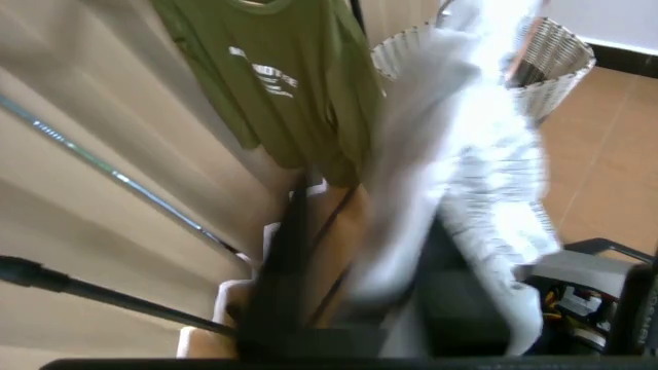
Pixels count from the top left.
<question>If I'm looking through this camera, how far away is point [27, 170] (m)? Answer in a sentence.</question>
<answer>In this image, the depth of point [27, 170] is roughly 0.593 m.</answer>
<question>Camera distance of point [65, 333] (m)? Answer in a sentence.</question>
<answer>The camera is separated from point [65, 333] by 0.782 m.</answer>
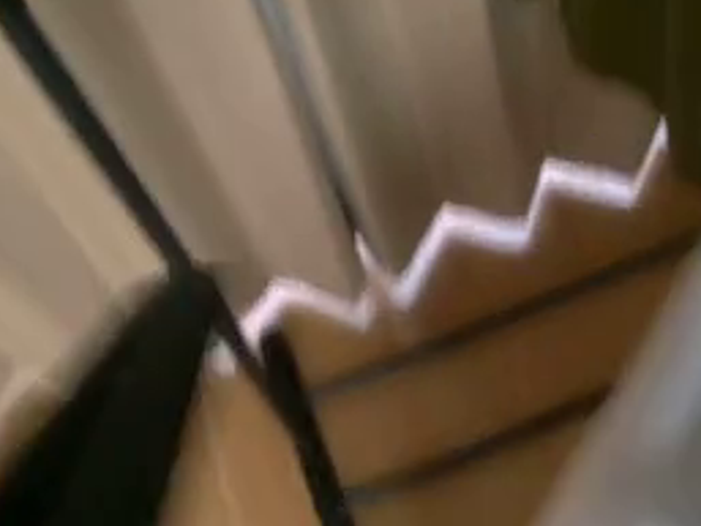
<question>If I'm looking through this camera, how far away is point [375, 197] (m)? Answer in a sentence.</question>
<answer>In this image, the depth of point [375, 197] is roughly 1.133 m.</answer>
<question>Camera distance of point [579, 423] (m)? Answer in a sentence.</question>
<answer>The camera is separated from point [579, 423] by 1.125 m.</answer>
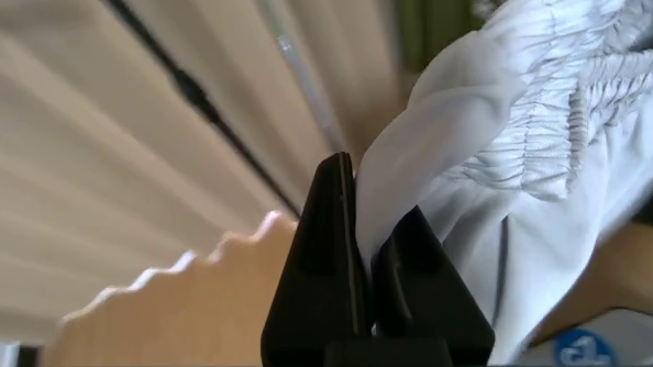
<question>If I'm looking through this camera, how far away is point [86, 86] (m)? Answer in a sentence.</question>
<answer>In this image, the depth of point [86, 86] is roughly 0.681 m.</answer>
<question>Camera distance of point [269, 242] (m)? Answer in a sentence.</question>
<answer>The camera is separated from point [269, 242] by 1.331 m.</answer>
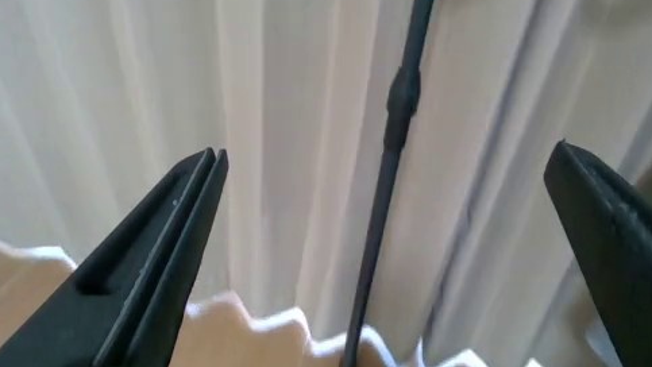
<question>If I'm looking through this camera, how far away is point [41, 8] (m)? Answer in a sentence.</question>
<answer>In this image, the depth of point [41, 8] is roughly 0.829 m.</answer>
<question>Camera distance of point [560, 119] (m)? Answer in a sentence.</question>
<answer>The camera is separated from point [560, 119] by 0.692 m.</answer>
